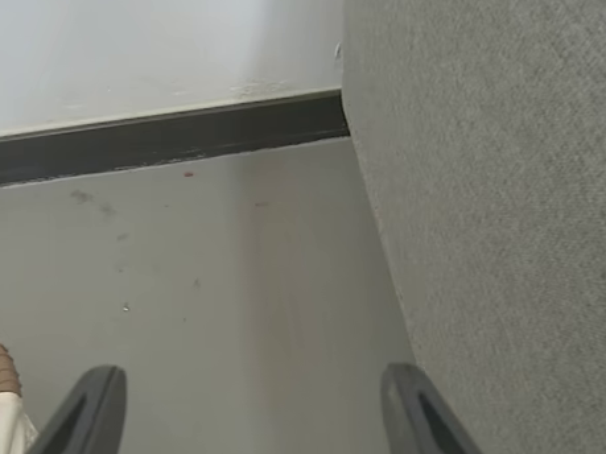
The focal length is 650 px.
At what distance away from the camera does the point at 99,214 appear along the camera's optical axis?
581mm

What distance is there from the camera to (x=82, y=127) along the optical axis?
57.7cm

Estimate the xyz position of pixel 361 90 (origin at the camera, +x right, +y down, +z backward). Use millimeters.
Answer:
(34, -81, -416)

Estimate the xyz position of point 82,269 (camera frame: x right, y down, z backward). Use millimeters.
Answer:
(-185, 35, -539)

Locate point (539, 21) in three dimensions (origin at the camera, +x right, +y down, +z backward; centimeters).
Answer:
(6.5, -5.5, -19.4)

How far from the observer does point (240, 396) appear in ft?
1.481

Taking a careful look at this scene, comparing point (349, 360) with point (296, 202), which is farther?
point (296, 202)

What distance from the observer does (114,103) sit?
1.868 feet

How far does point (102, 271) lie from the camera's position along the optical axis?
53.8 centimetres

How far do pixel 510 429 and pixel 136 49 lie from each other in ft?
1.448

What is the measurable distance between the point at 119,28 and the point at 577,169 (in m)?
0.432

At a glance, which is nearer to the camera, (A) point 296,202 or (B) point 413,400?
(B) point 413,400

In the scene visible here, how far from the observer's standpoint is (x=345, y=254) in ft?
1.760

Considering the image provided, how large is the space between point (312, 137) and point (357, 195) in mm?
72

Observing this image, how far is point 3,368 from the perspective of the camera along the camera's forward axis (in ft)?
0.984

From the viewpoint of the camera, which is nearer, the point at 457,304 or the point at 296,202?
the point at 457,304

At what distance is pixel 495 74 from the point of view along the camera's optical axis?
214 mm

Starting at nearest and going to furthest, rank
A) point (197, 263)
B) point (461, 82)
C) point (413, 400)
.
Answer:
point (413, 400) < point (461, 82) < point (197, 263)

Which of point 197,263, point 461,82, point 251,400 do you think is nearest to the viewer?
point 461,82

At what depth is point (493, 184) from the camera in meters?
0.213

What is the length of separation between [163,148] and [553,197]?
0.465m

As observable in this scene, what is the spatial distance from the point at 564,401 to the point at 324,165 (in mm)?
455

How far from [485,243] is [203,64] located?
38.5cm
